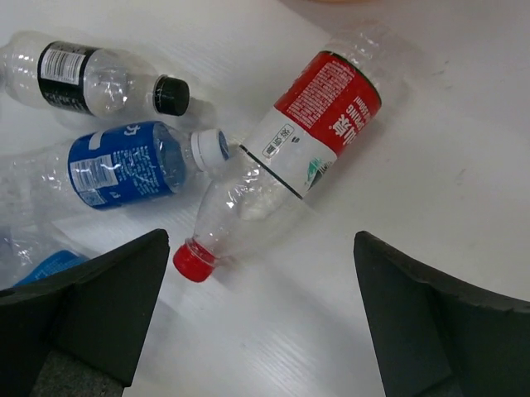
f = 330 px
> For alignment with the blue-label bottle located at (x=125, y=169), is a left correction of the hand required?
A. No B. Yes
B.
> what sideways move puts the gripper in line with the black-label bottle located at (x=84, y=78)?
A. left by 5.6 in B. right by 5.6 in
A.
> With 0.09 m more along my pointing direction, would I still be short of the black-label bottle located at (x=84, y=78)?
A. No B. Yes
B.
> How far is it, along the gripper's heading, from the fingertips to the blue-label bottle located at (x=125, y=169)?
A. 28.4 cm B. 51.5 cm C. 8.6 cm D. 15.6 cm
C.
